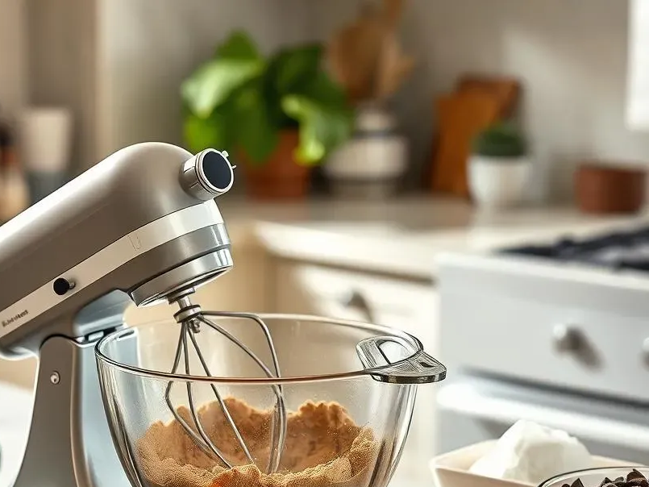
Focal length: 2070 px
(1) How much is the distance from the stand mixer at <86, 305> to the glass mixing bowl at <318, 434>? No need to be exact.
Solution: 0.2 metres
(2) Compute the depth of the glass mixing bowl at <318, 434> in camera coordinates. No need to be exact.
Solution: 1.6 metres
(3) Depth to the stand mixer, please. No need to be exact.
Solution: 1.6 metres
